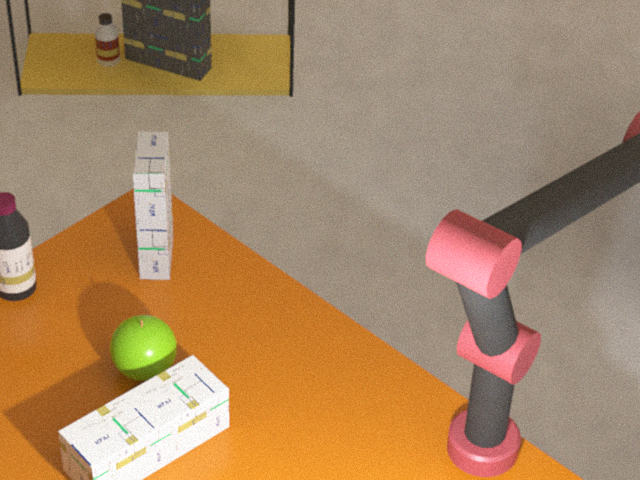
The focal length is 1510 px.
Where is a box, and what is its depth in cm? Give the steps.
Location: (153, 204)
Endpoints: (149, 132), (156, 278)
Size in pixels = √((156 - 149)² + (278 - 132)²) = 146 px
Actual size ≈ 19.9 cm
Depth = focal length × actual size / size in pixels = 1510 × 19.9 / 146 = 205.8 cm
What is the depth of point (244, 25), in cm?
353.9
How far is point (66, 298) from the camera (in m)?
1.98
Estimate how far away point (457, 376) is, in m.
2.74
